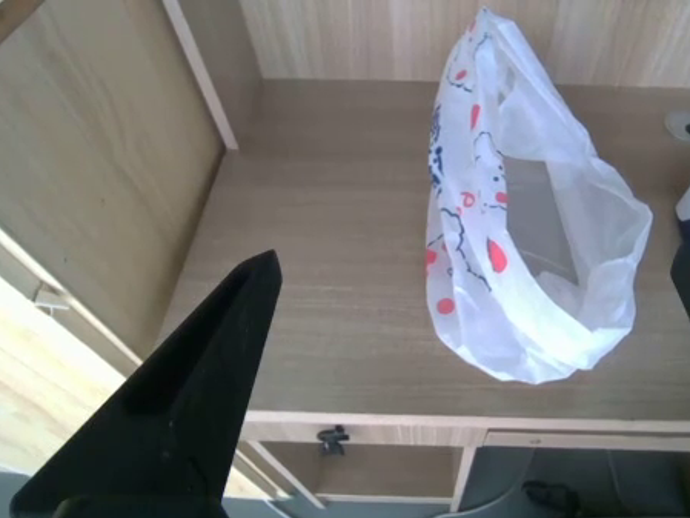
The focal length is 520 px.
[request] Hey, how wide's the bag? I need it in mm. No need to be exact. Answer in JSON.
[reply] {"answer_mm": 199}
